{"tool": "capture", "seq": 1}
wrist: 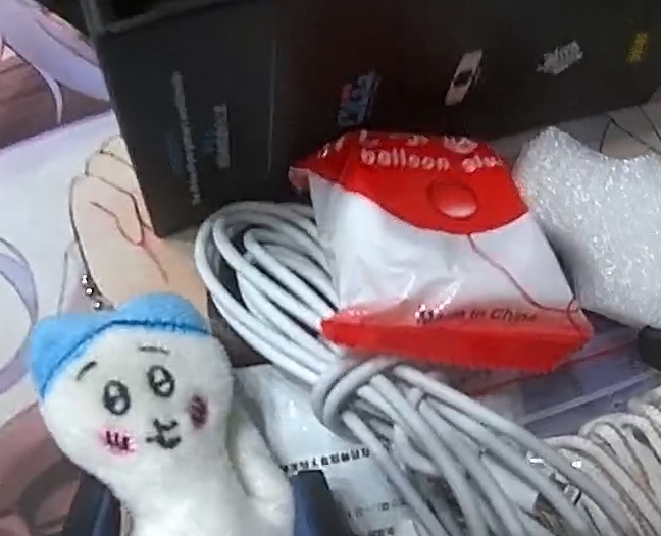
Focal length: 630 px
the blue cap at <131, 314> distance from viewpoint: 0.118 m
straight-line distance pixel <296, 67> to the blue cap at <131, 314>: 0.058 m
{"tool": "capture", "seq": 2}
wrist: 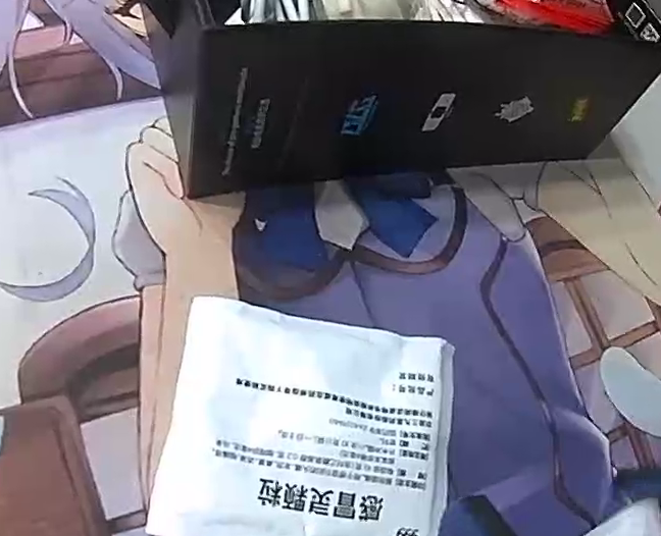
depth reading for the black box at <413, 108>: 0.191 m
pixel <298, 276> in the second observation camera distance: 0.197 m
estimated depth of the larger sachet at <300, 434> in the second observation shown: 0.171 m
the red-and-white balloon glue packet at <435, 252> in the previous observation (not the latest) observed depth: 0.125 m
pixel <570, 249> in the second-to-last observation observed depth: 0.147 m
